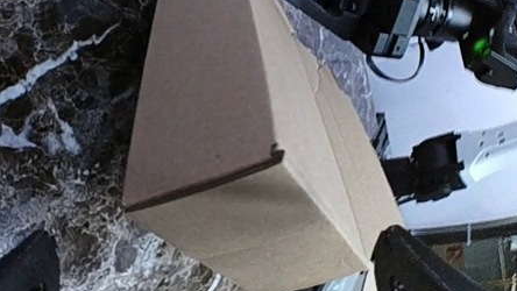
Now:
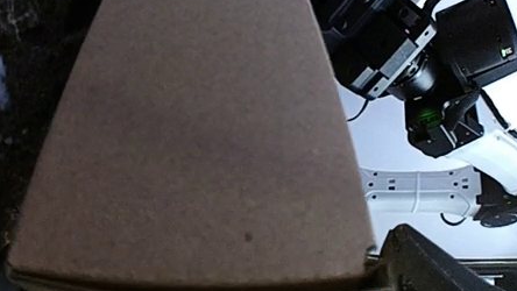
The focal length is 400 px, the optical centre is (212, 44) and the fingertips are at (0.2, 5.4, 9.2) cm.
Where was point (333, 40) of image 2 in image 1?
[349, 21]
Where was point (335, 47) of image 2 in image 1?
[354, 26]
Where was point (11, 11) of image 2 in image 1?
[65, 94]
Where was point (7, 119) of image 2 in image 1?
[81, 159]
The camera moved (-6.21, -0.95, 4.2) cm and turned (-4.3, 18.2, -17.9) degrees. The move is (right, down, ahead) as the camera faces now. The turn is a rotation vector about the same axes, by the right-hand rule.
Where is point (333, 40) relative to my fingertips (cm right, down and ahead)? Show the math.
Match in image 1: (349, 21)
Lens distortion: small
Corrected for the turn = (349, 21) rotated by (4.3, -18.2, 17.9) degrees = (224, 15)
Shift in x = 224 − 333 = -109 px
Pixels from centre = 224 − 212 = 12 px
Depth = (focal length × move right − pixels from centre × move ahead) / shift = (400 × (-6.21) − 12 × 4.2) / (-109) = (-2484 − 50.4) / (-109) = -2534.4 / (-109) = 23.3 cm
Right of the camera ≈ 7.3 cm
Down from the camera ≈ -0.3 cm
From the fingertips = (right, down, depth) − fingertips = (7.3, -0.3, 23.3) − (0.2, 5.4, 9.2) = (7.1, -5.7, 14.1) cm
Is that point where the fingertips would close? no
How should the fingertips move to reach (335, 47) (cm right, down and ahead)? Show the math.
Match in image 1: (354, 26)
Lens distortion: small
Corrected for the turn = (354, 26) rotated by (4.3, -18.2, 17.9) degrees = (227, 21)
Shift in x = 227 − 335 = -108 px
Pixels from centre = 227 − 212 = 15 px
Depth = (focal length × move right − pixels from centre × move ahead) / shift = (400 × (-6.21) − 15 × 4.2) / (-108) = (-2484 − 63) / (-108) = -2547 / (-108) = 23.6 cm
Right of the camera ≈ 7.5 cm
Down from the camera ≈ 0.1 cm
From the fingertips = (right, down, depth) − fingertips = (7.5, 0.1, 23.6) − (0.2, 5.4, 9.2) = (7.3, -5.3, 14.4) cm
Is that point where the fingertips would close? no
